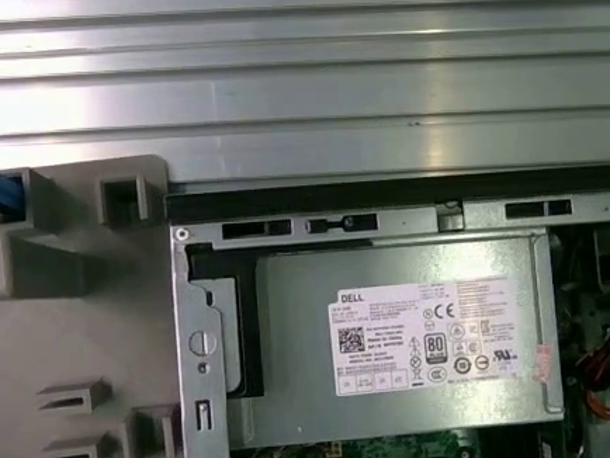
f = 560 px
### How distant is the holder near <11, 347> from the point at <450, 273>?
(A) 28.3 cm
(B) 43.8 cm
(A)

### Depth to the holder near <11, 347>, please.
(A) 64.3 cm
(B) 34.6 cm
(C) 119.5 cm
(B)

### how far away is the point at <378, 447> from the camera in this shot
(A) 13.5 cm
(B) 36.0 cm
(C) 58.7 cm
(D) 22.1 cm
(B)

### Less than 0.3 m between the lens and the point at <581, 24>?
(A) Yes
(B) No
(B)

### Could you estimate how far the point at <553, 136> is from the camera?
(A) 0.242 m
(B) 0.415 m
(B)

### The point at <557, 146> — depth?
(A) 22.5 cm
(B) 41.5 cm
(B)

